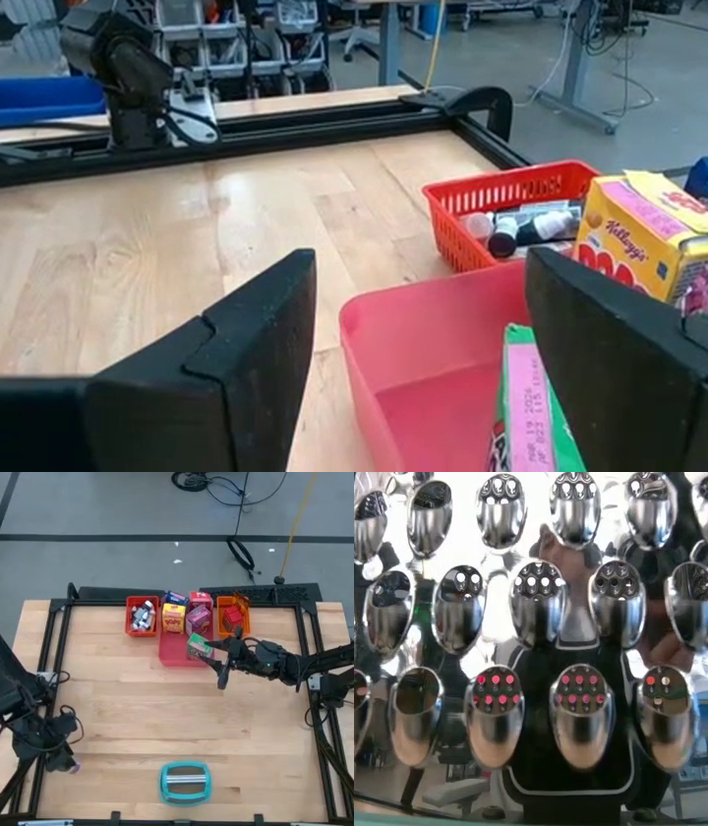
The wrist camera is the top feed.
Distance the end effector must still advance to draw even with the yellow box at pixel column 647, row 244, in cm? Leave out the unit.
12.6
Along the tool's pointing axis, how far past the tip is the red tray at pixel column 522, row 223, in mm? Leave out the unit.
260
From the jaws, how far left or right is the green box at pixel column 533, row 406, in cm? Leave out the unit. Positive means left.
-4.0
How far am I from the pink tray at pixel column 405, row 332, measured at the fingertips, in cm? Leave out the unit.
20.3
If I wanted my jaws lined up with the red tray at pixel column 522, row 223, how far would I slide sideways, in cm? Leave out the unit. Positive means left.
-10.3
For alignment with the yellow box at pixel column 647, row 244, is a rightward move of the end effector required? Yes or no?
yes
